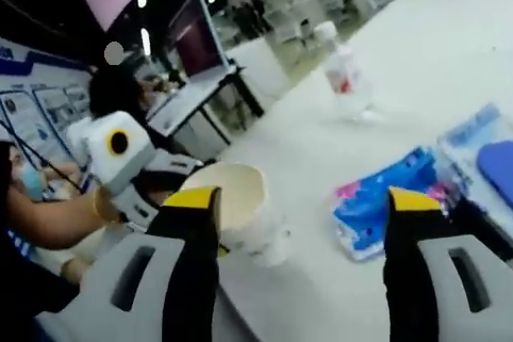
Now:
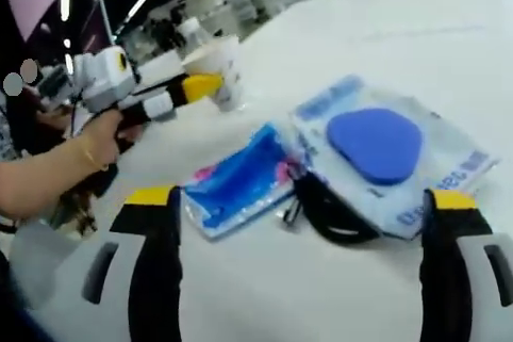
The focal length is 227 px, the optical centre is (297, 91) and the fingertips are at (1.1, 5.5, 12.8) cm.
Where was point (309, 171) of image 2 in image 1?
[467, 199]
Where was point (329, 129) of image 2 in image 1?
[478, 159]
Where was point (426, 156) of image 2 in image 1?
out of view
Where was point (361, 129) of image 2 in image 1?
[506, 162]
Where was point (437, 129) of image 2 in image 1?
out of view
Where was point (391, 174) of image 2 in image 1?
out of view
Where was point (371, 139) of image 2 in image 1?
out of view
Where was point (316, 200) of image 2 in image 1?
[474, 226]
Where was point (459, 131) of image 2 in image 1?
out of view
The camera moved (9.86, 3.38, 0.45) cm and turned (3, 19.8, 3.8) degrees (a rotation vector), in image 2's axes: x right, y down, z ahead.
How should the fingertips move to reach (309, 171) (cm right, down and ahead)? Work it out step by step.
In image 1: (467, 199)
Lens distortion: too large to triangulate
Depth ~ 18.9 cm
Right of the camera ~ 1.0 cm
Down from the camera ~ 6.9 cm
Offset = (right, down, depth) - fingertips = (1.0, 6.9, 18.9) - (1.1, 5.5, 12.8) = (-0.1, 1.4, 6.1) cm
Between the fingers? no
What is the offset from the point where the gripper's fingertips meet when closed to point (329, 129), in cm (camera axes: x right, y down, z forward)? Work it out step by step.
In image 1: (478, 159)
Lens distortion: too large to triangulate
Depth ~ 22.9 cm
Right of the camera = (x - centre x) * depth / focal length = (329 - 297) * 22.9 / 227 = 3.2 cm
Down from the camera = (y - centre y) * depth / focal length = (129 - 91) * 22.9 / 227 = 3.8 cm
Offset = (right, down, depth) - fingertips = (3.2, 3.8, 22.9) - (1.1, 5.5, 12.8) = (2.1, -1.7, 10.1) cm
Between the fingers? no
